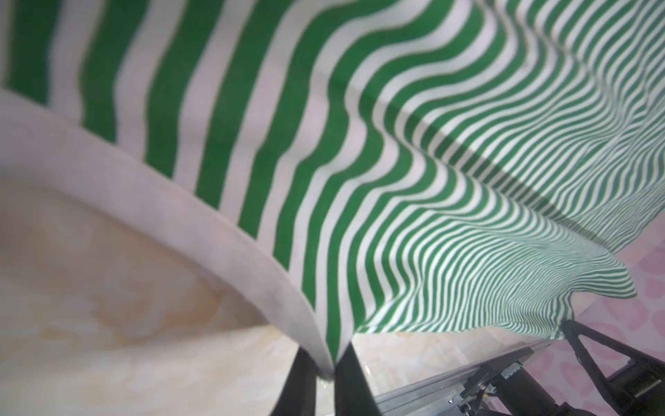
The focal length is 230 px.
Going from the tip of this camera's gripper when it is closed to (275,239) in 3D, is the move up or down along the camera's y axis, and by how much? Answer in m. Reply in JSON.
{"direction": "up", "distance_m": 0.041}

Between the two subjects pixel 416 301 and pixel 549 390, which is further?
pixel 549 390

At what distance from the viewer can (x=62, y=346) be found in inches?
2.53

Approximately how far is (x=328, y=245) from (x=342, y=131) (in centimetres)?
4.1

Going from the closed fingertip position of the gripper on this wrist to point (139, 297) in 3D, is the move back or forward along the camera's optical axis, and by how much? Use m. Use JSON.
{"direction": "back", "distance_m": 0.028}

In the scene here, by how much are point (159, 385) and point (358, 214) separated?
3.78 inches

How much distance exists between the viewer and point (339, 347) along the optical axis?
0.079 meters

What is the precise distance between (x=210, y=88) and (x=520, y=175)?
0.147 metres

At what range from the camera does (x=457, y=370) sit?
0.882ft

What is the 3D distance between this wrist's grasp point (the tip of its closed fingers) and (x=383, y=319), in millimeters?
41

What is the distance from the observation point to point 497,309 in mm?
198

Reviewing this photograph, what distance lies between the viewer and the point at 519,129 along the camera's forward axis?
10.4 centimetres

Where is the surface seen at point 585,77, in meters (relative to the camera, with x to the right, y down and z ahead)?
(0.110, -0.052, 0.099)

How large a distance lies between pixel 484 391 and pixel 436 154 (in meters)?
0.472

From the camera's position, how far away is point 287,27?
5.0 centimetres

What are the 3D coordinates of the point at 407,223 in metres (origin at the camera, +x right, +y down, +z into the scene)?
(0.035, 0.006, 0.100)

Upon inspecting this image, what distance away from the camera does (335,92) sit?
6.1 centimetres

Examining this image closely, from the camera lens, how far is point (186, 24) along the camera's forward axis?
0.148 feet

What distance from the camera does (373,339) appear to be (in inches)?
5.48

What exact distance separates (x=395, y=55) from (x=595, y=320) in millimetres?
797

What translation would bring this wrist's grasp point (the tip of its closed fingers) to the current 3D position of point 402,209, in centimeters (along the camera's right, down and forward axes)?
(3.2, -5.0, 0.0)

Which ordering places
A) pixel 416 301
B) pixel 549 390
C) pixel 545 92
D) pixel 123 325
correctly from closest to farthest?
pixel 123 325, pixel 545 92, pixel 416 301, pixel 549 390

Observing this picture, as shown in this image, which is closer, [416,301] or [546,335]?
[416,301]

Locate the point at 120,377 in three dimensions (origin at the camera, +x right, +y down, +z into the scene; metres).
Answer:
(-0.069, 0.053, 0.078)

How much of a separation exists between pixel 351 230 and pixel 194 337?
0.218ft

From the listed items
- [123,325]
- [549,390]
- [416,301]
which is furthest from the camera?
[549,390]
